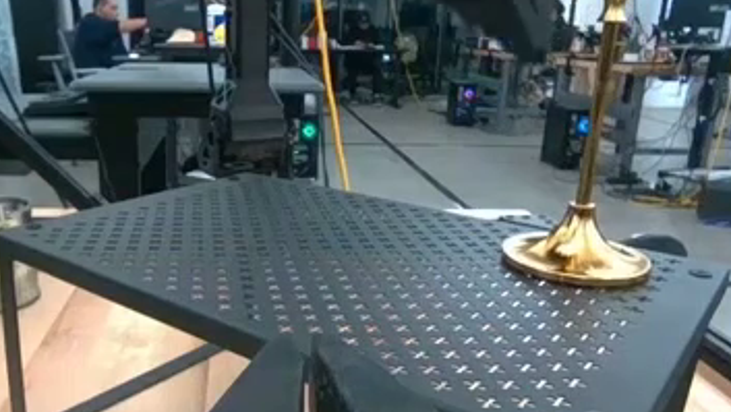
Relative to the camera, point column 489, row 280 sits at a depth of 0.33 meters.
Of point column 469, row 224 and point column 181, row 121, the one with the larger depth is point column 181, row 121.
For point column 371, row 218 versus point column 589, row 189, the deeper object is point column 371, row 218.
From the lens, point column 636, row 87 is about 4.82 meters away.
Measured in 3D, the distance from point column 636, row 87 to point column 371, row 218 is 4.79 meters.
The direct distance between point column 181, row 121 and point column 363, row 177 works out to 3.30 meters.
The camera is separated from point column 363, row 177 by 4.48 meters.
